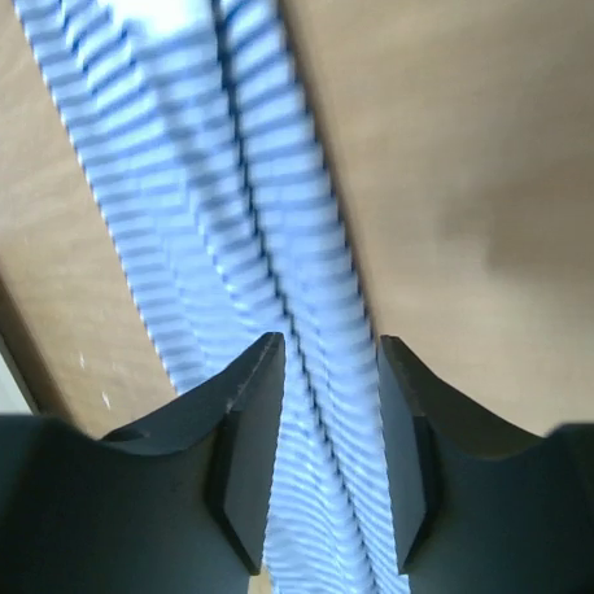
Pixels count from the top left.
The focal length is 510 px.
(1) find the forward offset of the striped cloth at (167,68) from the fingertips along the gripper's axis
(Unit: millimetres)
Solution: About 96 mm, forward only.
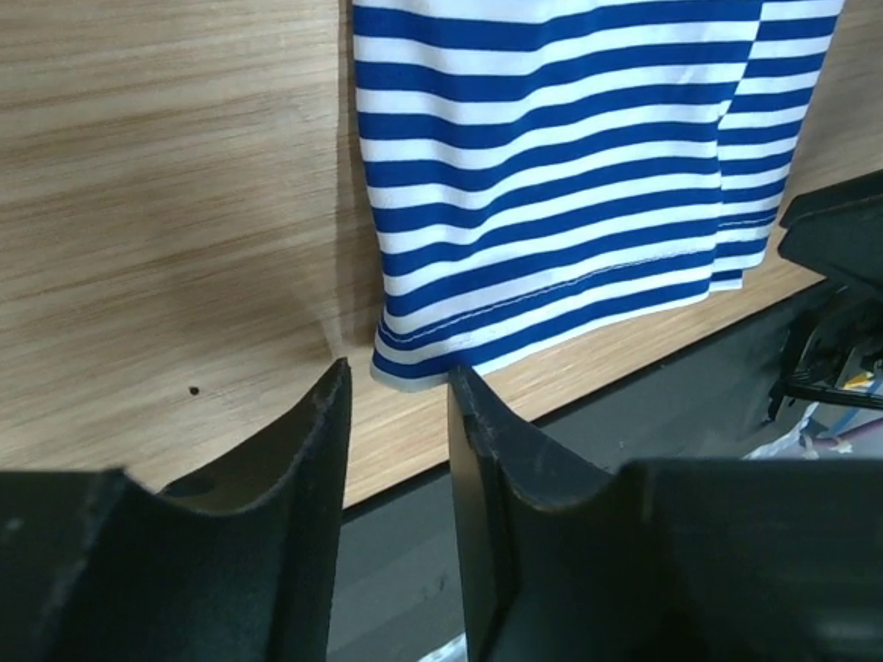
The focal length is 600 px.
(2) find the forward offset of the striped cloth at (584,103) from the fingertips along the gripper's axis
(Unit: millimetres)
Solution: About 44 mm, forward only.
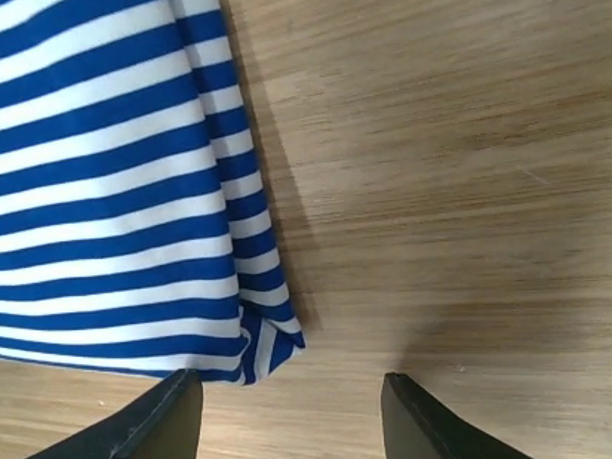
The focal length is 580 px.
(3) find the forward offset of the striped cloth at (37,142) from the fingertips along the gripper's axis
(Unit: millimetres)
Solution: About 37 mm, forward only.
